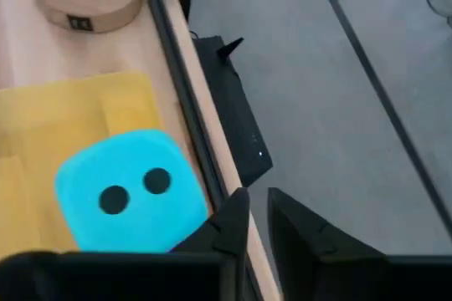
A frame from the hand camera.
[request] Does aligning the hand with the cyan die @ (127, 201) involve moving right? Answer yes or no.
[reply] No
[request] How far forward must the end effector still travel before its fingertips draw even with the cyan die @ (127, 201) in centimetres?
[reply] 4.7
